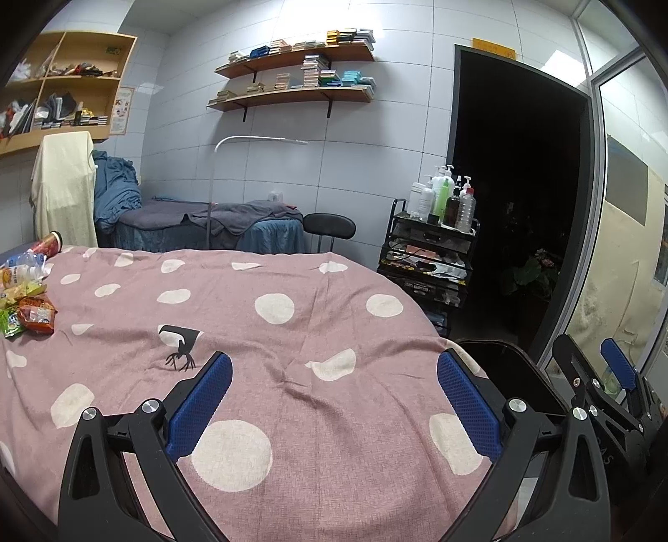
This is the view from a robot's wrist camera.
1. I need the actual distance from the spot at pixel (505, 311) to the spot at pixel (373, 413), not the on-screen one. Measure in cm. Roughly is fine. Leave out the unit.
289
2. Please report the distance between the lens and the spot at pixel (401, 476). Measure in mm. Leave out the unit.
141
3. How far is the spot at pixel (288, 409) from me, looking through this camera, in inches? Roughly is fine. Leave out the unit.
8
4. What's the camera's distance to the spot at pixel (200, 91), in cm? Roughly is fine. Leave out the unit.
159
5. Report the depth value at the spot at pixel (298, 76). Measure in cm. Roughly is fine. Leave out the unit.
129
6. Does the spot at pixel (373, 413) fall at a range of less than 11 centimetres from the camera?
no
